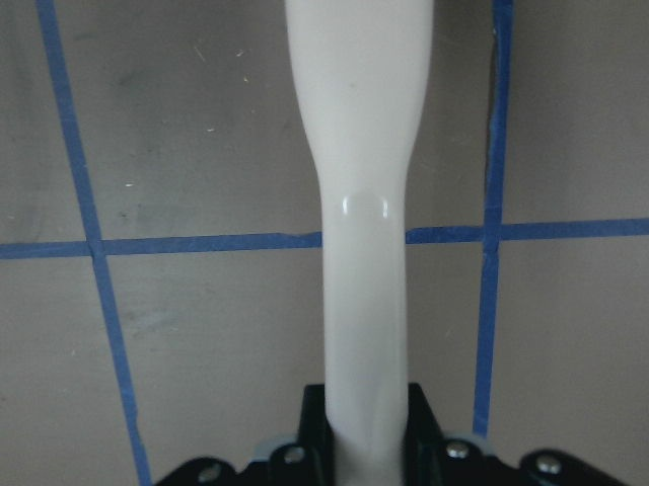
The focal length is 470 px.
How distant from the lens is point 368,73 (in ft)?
0.39

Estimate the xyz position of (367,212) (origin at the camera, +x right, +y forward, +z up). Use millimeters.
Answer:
(11, 125, 9)

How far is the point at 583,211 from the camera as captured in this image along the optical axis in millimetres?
262

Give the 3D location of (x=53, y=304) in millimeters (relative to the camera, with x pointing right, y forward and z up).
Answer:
(-177, 304, -39)

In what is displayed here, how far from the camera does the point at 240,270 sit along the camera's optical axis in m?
0.29

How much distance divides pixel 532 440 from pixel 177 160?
11.37 inches

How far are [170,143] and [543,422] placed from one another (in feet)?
0.96

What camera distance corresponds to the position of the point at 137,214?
0.28 m

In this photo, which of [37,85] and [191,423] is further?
[191,423]

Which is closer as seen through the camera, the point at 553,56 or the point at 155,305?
the point at 553,56

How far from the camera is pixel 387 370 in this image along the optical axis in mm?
127

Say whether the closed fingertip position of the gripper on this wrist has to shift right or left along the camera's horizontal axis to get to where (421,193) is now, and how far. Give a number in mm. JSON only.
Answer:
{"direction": "right", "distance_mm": 41}

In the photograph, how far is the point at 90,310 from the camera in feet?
1.00

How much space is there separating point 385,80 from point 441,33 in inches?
5.45

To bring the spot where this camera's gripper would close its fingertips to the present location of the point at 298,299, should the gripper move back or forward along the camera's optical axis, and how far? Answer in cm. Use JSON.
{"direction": "forward", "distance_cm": 13.1}

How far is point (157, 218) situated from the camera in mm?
281

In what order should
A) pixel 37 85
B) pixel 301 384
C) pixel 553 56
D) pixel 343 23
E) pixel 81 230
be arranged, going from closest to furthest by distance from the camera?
pixel 343 23
pixel 553 56
pixel 37 85
pixel 81 230
pixel 301 384

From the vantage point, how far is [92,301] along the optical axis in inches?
11.87

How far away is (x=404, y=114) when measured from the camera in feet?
0.41

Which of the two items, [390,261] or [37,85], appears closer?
[390,261]

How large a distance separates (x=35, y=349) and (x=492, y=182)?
0.31 m

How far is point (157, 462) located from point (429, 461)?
11.27 inches

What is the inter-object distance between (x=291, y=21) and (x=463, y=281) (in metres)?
0.20

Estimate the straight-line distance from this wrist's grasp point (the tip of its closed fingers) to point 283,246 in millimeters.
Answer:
138

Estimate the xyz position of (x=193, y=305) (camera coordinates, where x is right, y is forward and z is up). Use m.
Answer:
(-0.084, 0.297, -0.038)

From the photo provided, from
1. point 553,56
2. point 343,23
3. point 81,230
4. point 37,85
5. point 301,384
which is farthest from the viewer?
point 301,384

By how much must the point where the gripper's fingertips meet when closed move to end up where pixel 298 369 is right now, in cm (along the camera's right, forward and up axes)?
(-3.0, 14.7, -2.3)
